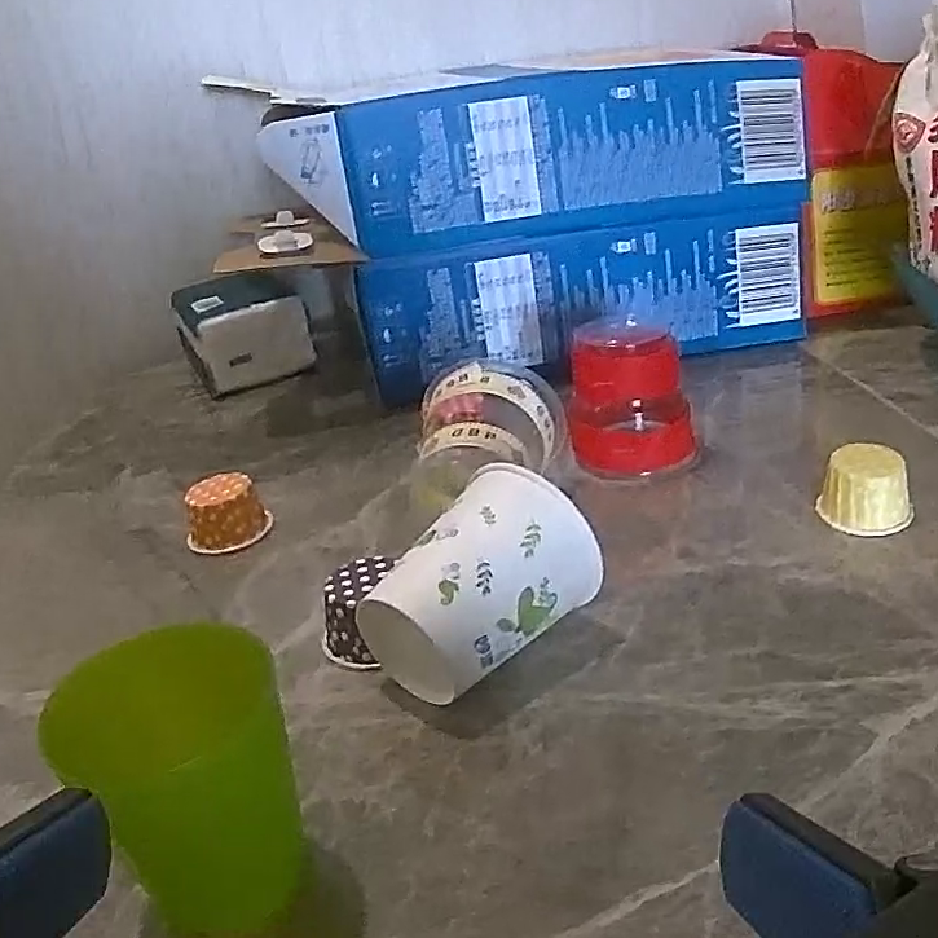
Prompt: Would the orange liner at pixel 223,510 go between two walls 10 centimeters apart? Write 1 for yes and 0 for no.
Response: 1

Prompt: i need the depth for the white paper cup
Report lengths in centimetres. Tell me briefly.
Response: About 36 centimeters from the camera.

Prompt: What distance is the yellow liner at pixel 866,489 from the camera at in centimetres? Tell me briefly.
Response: 43 centimeters from the camera.

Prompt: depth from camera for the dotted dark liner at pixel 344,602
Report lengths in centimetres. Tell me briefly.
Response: Approximately 41 centimeters.

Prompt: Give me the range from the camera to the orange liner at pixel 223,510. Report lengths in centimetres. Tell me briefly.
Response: Approximately 52 centimeters.

